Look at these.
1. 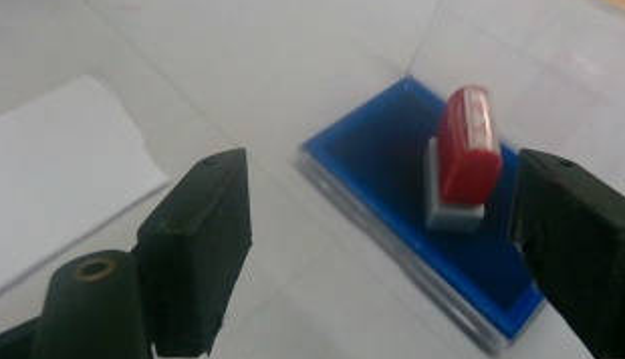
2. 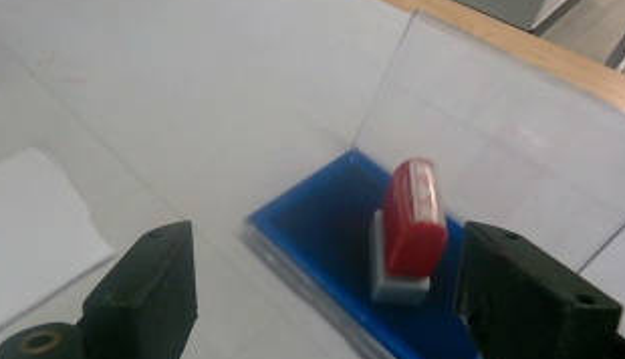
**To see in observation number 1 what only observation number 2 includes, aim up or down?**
Up.

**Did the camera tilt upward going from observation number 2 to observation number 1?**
No.

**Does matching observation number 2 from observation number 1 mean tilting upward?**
Yes.

